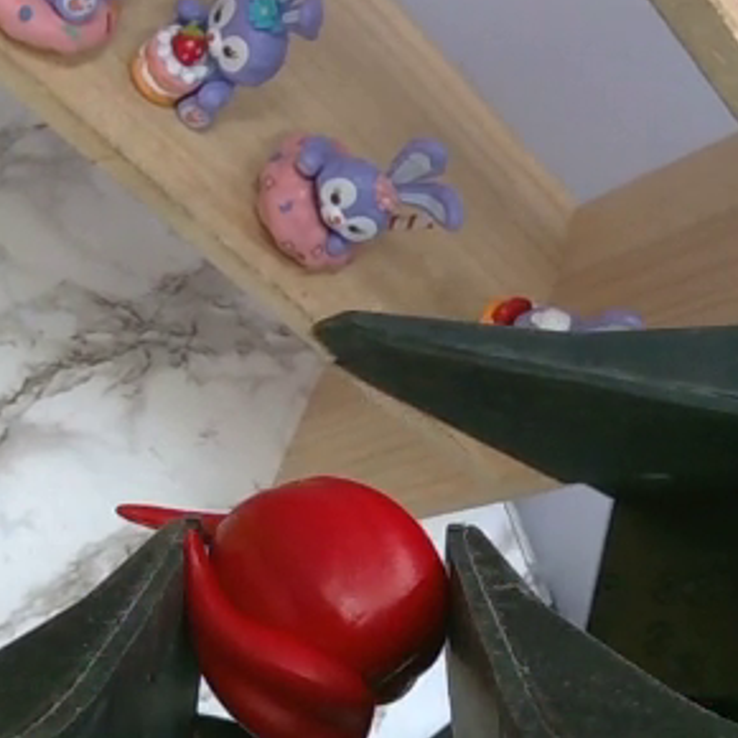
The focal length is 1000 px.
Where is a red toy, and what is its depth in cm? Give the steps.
Pixel: (319, 586)
Endpoints: (197, 652), (422, 534)
Size in the image = sqrt((422 - 197)^2 + (652 - 534)^2) = 254 px
True size: about 3.2 cm
Distance = focal length * true size / size in the image = 1000 * 3.2 / 254 = 12.6 cm
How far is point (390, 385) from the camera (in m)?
0.171
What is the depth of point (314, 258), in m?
0.419
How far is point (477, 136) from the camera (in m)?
0.544
